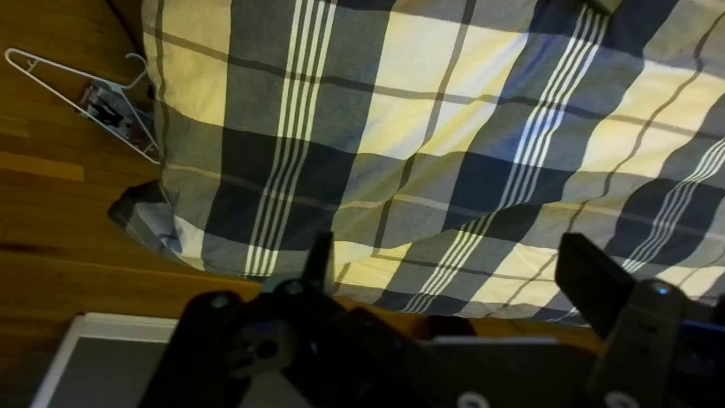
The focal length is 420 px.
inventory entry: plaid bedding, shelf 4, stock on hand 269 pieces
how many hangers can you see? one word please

one

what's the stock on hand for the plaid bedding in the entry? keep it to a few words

269 pieces

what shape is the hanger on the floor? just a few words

triangular with a hook

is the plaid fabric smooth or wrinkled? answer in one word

wrinkled

How far does the wooden floor located at (45, 210) lie from the point of view of this shot? I need it in centimetres.

Around 131.6 cm.

